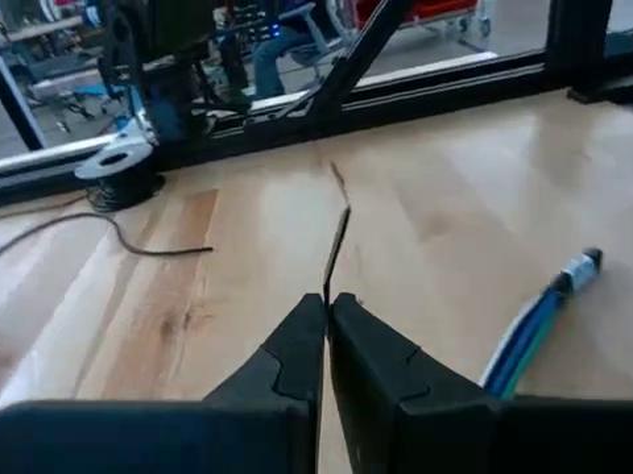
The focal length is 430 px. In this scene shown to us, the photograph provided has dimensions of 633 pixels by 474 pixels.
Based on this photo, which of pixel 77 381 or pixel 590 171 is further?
pixel 590 171

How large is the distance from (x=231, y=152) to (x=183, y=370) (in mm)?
255

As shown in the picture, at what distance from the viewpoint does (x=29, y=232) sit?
346 mm

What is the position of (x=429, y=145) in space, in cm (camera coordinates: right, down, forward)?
(8.7, -7.1, 33.9)

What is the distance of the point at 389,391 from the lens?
0.062 m

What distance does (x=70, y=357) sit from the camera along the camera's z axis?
207 millimetres

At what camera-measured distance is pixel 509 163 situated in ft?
0.957

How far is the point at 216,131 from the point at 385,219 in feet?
0.729

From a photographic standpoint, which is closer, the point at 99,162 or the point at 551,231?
the point at 551,231

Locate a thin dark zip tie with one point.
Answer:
(335, 244)

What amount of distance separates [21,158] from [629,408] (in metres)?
0.587

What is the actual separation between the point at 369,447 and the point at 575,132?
315mm

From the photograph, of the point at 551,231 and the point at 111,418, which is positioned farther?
the point at 551,231

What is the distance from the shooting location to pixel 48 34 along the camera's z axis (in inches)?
119.44

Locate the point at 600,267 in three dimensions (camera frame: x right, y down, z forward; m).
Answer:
(0.125, 0.014, 0.195)

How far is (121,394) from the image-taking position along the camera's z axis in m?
0.181

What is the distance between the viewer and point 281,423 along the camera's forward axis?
34mm

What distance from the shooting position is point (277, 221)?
0.283 m
